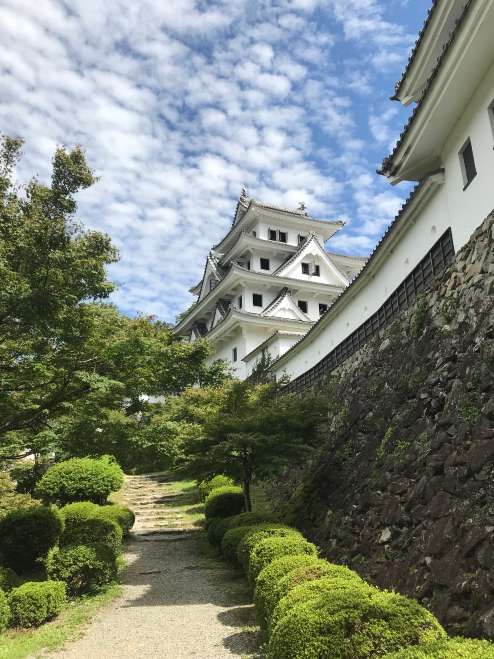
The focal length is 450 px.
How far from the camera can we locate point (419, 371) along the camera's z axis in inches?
320

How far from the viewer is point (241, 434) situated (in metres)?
10.0

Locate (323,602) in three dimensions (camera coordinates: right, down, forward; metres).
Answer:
(0.75, 2.70, 4.46)

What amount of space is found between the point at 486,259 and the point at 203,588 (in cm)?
802

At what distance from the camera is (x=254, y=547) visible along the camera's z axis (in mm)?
7730

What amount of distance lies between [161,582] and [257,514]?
2456 mm

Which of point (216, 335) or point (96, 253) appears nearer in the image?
point (96, 253)

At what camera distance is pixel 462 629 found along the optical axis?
4418 mm

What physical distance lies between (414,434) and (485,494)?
2.26m

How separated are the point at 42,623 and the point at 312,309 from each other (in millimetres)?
23845

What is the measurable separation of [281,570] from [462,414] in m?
3.32

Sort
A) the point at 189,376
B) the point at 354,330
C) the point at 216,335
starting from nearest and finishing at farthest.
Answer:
1. the point at 354,330
2. the point at 189,376
3. the point at 216,335

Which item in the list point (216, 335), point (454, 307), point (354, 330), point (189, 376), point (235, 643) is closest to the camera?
point (235, 643)

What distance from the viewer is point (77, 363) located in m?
9.43

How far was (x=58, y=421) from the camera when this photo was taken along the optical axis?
10.6 m

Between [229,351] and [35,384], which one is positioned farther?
[229,351]

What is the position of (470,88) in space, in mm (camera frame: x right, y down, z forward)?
(3718, -4015, 7508)

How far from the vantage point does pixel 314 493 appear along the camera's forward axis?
10.7 metres

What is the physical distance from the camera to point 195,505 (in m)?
17.2

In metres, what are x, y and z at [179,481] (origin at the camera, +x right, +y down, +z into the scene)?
(-3.26, 7.40, 21.94)

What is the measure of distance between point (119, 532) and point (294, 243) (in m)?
24.6

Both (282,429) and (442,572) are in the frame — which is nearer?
(442,572)

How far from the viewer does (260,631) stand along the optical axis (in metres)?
6.60
